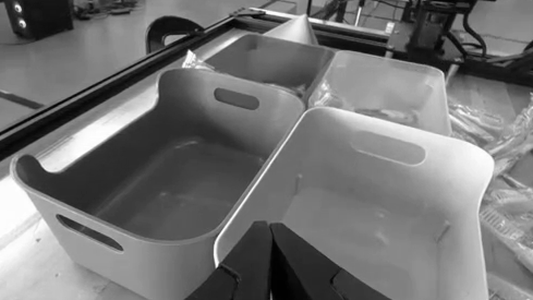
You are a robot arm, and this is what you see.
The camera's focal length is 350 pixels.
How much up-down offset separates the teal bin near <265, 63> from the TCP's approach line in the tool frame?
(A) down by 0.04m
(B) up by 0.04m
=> B
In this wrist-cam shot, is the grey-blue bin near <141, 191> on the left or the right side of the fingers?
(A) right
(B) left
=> B
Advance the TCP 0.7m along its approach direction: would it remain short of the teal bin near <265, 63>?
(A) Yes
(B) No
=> B
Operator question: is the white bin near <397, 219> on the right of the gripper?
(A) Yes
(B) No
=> A
